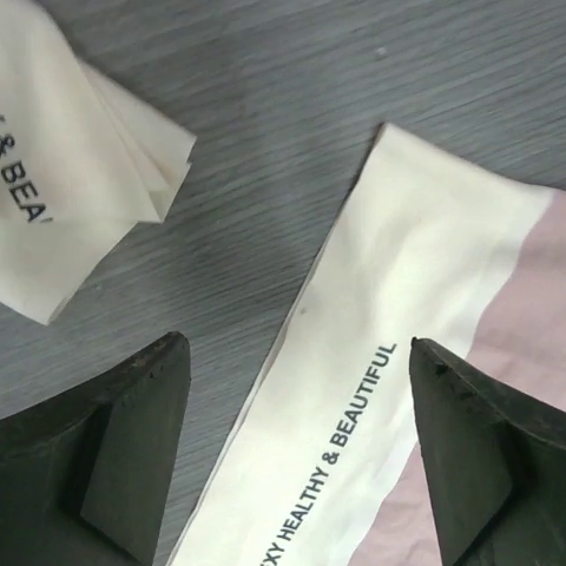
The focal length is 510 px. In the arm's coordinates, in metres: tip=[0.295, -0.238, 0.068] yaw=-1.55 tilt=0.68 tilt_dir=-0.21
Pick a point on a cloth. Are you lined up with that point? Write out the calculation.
Cloth: at (6, 162)
Where the gripper would land if lowered vertically: (277, 307)
Gap right in the picture ≈ -0.082 m
Gap up in the picture ≈ 0.054 m
Picture right, in the arm's axes = (cos(yaw), sin(yaw)) = (cos(-1.55), sin(-1.55)) = (0.021, -1.000)
Picture up, in the arm's axes = (-sin(yaw), cos(yaw)) = (1.000, 0.021)
Move = gap right * picture right + gap up * picture up = -0.082 * (0.021, -1.000) + 0.054 * (1.000, 0.021) = (0.052, 0.083) m
Goal = tip + move = (0.295, -0.238) + (0.052, 0.083) = (0.347, -0.155) m
Length of the move = sqrt(0.052^2 + 0.083^2) = 0.098 m
Lined up (within 0.02 m)? 0.098 >= 0.02, so no
